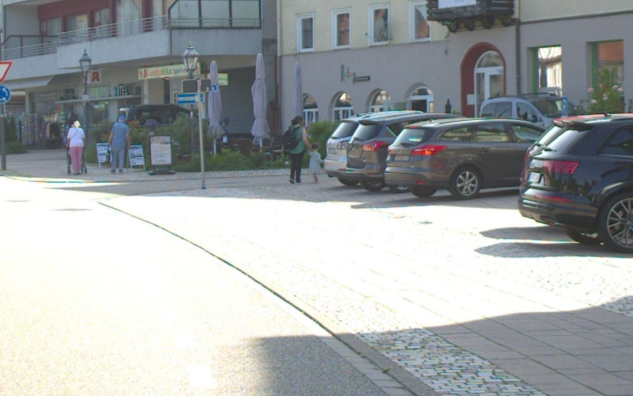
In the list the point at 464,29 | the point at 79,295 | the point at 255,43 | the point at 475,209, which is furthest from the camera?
the point at 255,43

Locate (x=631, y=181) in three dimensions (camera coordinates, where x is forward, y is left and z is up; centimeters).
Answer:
(2239, -382, 20)

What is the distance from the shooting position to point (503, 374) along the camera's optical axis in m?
11.7

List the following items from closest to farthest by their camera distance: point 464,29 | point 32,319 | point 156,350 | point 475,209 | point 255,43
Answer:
point 156,350 → point 32,319 → point 475,209 → point 464,29 → point 255,43

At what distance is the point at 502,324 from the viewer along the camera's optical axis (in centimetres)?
1478

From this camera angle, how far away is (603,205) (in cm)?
2239

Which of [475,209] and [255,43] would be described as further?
[255,43]

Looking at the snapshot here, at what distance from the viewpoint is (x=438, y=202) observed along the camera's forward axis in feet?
112

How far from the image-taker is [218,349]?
13321 mm

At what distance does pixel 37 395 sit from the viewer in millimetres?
10827

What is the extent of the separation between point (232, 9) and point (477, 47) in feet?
45.4

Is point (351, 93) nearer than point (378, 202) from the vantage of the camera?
No

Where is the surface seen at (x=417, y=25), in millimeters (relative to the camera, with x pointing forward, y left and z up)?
(64075, -3532, 5978)

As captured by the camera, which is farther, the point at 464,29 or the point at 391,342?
the point at 464,29

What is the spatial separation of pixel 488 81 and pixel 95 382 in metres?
50.4

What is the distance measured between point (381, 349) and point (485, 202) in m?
20.3

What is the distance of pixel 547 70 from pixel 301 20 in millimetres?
14759

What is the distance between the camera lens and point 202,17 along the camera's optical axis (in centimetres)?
7079

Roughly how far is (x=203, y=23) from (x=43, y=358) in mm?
58841

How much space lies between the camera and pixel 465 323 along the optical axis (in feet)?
48.6

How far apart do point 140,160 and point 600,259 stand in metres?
35.5

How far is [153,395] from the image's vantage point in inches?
432

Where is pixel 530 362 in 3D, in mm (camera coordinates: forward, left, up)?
(12328, -1427, -1090)
